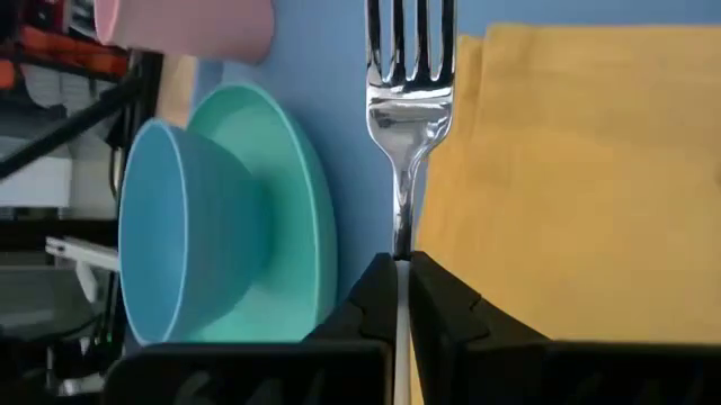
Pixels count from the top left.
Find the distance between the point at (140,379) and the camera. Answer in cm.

3.5 cm

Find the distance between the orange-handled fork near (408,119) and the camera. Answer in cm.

10.7 cm

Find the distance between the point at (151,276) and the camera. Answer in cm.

28.7 cm

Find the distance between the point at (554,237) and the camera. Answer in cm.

13.2 cm

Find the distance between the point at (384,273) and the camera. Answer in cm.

8.8 cm

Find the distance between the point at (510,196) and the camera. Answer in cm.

14.5 cm

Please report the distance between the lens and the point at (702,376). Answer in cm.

3.5 cm

